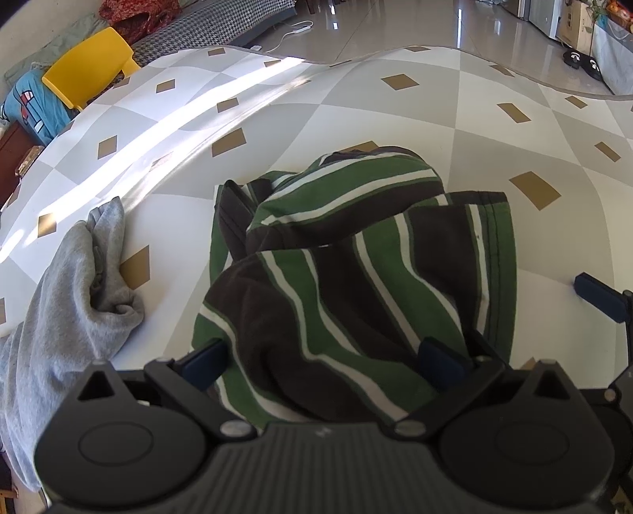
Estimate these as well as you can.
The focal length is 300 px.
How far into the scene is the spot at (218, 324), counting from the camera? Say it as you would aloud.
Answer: Fourteen centimetres
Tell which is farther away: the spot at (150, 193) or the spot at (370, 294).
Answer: The spot at (150, 193)
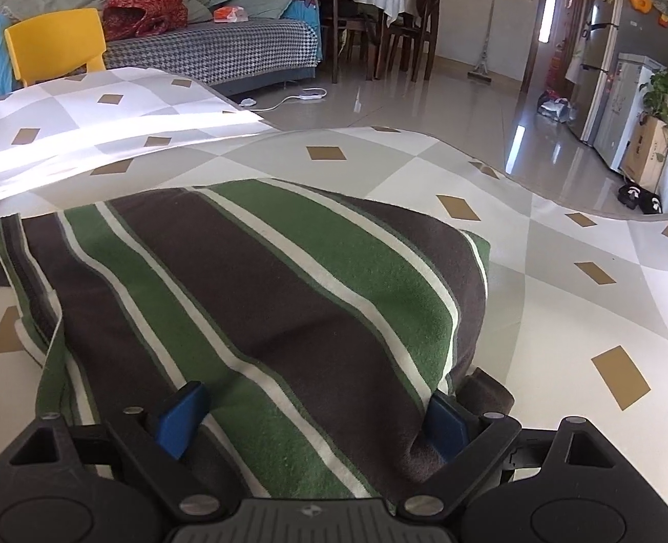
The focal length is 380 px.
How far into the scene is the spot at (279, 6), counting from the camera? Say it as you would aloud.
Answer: One hundred sixty-five centimetres
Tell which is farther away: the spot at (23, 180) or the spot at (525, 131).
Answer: The spot at (525, 131)
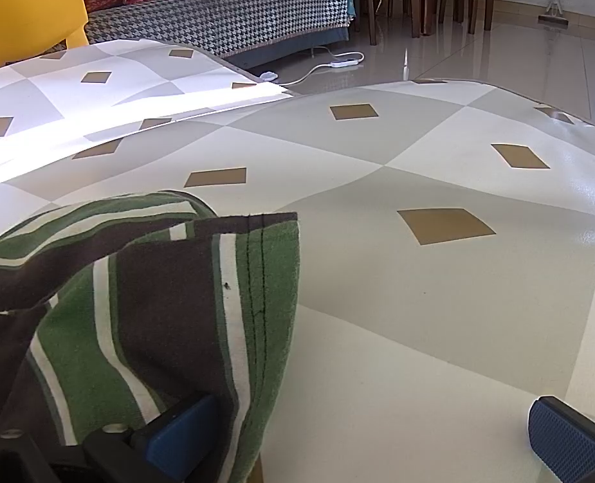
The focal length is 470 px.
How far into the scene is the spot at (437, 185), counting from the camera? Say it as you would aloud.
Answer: Thirty-three centimetres
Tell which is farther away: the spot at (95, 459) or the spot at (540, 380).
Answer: The spot at (540, 380)
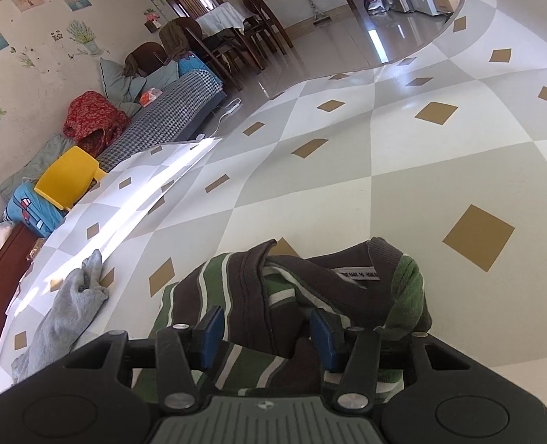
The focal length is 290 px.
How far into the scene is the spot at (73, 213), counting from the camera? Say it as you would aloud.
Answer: Seventy-nine centimetres
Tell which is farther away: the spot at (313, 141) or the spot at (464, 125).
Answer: The spot at (313, 141)
